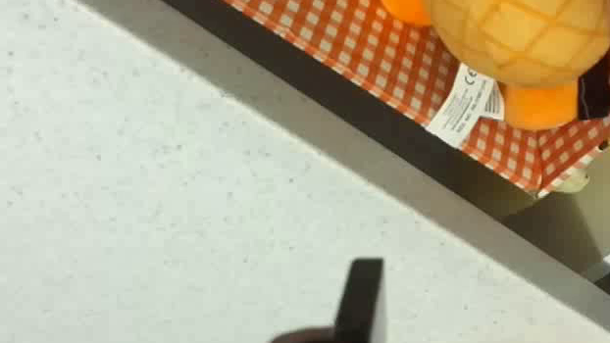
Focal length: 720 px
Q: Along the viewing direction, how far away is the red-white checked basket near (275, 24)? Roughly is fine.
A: 33 cm.
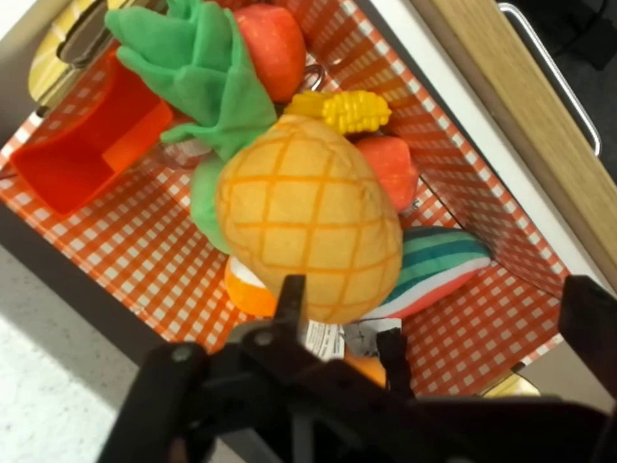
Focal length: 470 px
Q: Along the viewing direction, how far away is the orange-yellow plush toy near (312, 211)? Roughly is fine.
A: 19 cm.
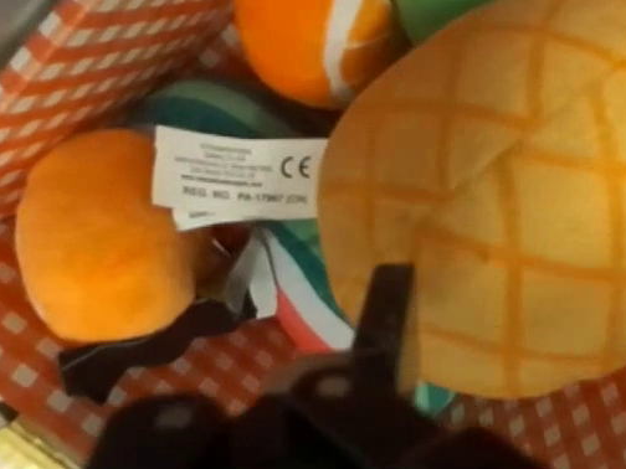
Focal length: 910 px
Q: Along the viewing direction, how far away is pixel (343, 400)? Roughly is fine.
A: 11 cm.
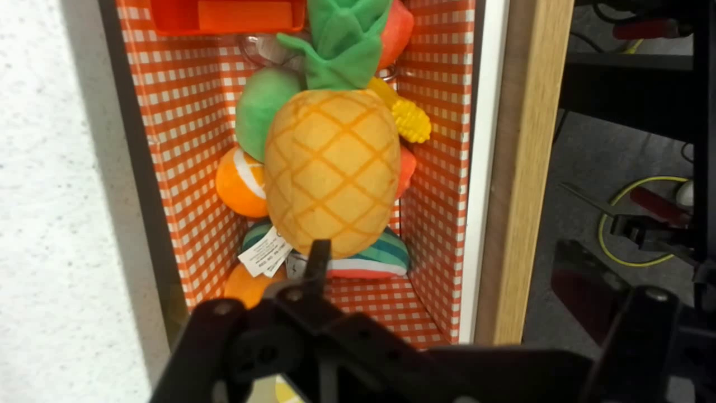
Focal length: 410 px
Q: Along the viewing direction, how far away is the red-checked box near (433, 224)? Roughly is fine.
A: 29 cm.
